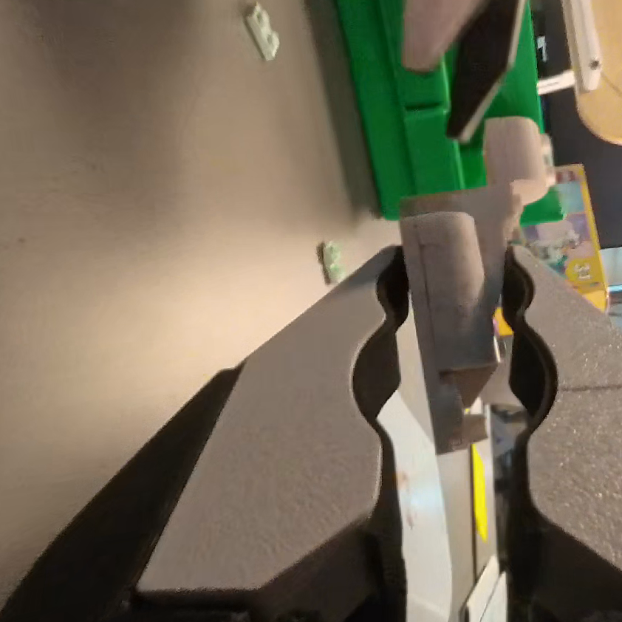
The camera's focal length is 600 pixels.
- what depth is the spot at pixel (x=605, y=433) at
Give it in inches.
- 3.0 in
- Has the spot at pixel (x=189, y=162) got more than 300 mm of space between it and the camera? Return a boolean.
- False
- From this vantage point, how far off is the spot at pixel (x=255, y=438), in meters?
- 0.087 m
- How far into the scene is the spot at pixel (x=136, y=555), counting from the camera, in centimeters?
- 7.5 cm
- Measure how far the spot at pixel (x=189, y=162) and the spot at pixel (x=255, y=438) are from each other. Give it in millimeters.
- 101 mm
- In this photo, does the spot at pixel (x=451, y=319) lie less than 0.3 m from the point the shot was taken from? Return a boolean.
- True
